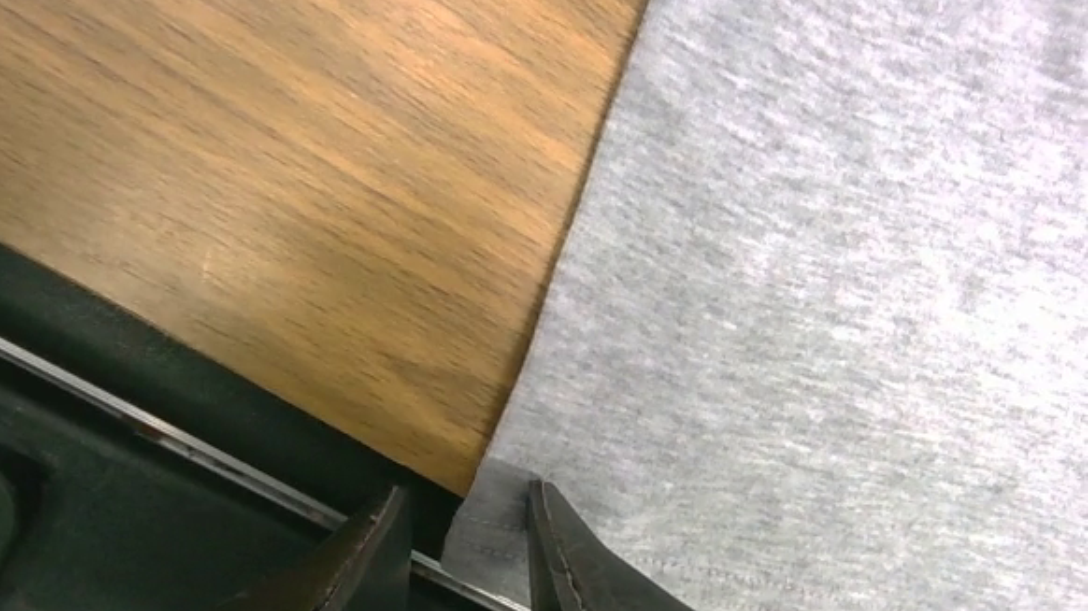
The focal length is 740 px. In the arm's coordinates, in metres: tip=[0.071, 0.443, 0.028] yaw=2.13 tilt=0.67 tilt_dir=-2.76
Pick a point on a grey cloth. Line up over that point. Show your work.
Grey cloth: pixel (802, 385)
Spot straight below the gripper: (467, 502)
Offset right in the picture ≈ 0.071 m
Offset up in the picture ≈ 0.021 m
Picture right, in the arm's axes = (cos(yaw), sin(yaw)) = (cos(2.13), sin(2.13)) = (-0.531, 0.848)
Picture up, in the arm's axes = (-sin(yaw), cos(yaw)) = (-0.848, -0.531)
Move = offset right · picture right + offset up · picture up = 0.071 · (-0.531, 0.848) + 0.021 · (-0.848, -0.531) = (-0.056, 0.049) m
Goal = tip + move = (0.071, 0.443) + (-0.056, 0.049) = (0.015, 0.492) m
Length of the move = √((-0.056)² + 0.049²) = 0.074 m
Lined up already (within 0.02 m)? 0.074 ≥ 0.02, so no
